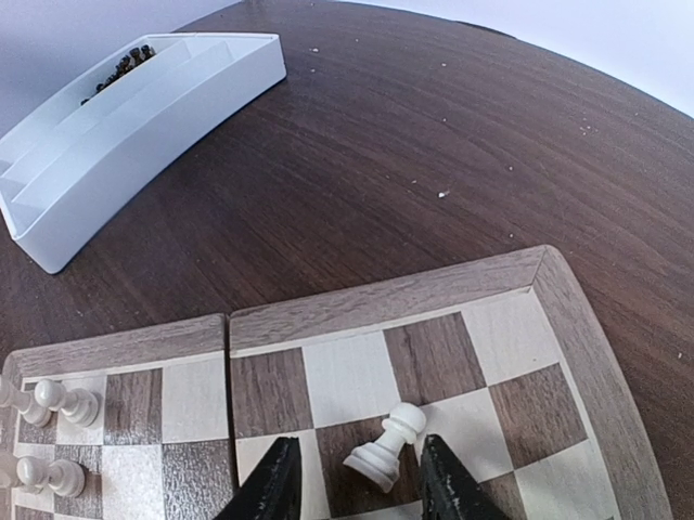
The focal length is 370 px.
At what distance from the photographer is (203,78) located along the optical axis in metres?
0.32

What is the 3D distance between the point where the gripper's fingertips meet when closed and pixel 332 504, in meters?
0.02

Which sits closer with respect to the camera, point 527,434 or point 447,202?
point 527,434

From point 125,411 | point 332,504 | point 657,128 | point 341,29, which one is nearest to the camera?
point 332,504

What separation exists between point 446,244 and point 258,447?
129mm

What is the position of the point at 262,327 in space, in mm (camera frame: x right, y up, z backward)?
(-34, -27, -135)

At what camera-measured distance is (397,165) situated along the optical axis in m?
0.22

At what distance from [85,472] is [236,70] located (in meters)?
0.29

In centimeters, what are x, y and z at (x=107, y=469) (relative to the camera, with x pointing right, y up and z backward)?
(-9.3, -8.1, -10.2)

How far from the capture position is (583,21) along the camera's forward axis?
299 millimetres

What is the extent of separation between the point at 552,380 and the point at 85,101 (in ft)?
1.66

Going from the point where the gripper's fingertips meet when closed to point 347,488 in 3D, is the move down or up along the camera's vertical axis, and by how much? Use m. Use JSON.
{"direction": "down", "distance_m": 0.017}

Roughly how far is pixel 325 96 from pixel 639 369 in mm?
285

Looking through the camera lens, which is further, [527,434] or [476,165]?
[476,165]

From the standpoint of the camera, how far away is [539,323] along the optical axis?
0.412ft

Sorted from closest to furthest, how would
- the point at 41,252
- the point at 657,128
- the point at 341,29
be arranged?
the point at 41,252, the point at 657,128, the point at 341,29

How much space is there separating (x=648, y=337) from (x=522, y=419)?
9.6 cm

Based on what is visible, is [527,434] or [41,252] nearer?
[527,434]

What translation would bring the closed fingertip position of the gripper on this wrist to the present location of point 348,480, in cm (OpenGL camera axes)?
(-0.3, -1.5, -0.8)

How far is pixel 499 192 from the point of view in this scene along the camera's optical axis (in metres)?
0.20

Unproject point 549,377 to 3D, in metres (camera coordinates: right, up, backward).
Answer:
(0.069, -0.043, -0.113)

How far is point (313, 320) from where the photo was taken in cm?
13.6

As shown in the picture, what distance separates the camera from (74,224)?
0.20 metres

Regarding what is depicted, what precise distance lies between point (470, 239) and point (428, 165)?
62 millimetres

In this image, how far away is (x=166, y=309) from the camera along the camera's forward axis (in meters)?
0.17

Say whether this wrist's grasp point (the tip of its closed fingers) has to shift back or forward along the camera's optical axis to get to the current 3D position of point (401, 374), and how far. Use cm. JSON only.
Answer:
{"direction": "forward", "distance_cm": 2.8}

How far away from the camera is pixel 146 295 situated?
181 millimetres
